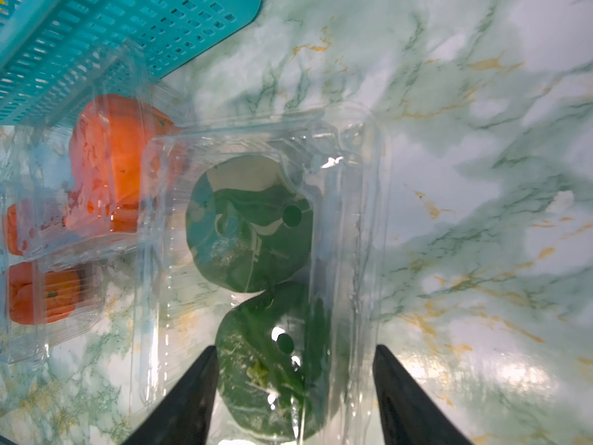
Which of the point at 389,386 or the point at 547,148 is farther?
the point at 547,148

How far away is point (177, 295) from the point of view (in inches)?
8.67

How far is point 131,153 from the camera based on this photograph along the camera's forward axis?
0.572ft

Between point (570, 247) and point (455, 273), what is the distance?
4.7cm

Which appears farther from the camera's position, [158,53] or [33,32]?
[158,53]

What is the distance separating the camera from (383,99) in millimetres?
152

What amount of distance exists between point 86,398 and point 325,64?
1.355 feet

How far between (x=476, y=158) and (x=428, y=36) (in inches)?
2.79

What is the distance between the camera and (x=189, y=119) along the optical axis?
218 mm

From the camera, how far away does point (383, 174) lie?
152 mm

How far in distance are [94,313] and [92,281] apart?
3.4 cm

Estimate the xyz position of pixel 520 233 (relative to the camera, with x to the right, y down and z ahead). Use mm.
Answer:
(109, 5, 126)

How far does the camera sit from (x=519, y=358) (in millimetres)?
125

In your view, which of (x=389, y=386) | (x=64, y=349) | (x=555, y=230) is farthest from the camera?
(x=64, y=349)

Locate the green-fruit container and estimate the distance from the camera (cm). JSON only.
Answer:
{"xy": [361, 231], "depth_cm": 15.6}

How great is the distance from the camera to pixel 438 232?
0.14m

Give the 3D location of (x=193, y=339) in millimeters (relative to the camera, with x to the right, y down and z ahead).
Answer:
(-88, 93, 211)

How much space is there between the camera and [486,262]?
131 mm
